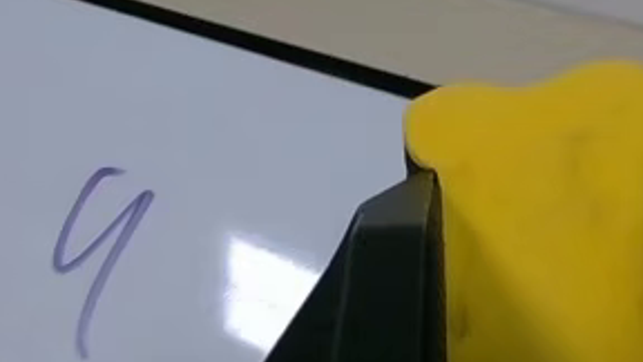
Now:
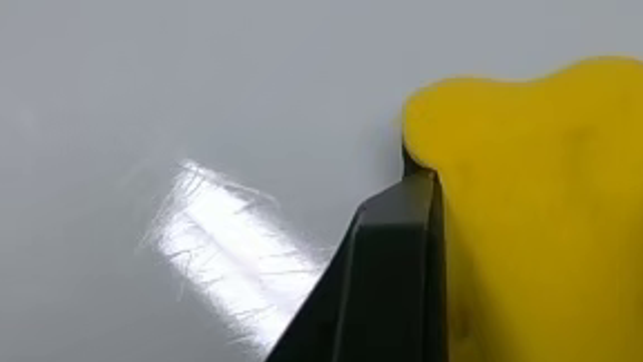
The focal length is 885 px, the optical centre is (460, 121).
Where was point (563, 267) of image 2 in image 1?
moved
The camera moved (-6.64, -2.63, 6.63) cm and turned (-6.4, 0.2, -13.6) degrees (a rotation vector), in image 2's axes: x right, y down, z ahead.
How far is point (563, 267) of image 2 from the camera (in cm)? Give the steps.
In image 1: it moved, so can't triangulate
Depth by eye ≈ 9.6 cm
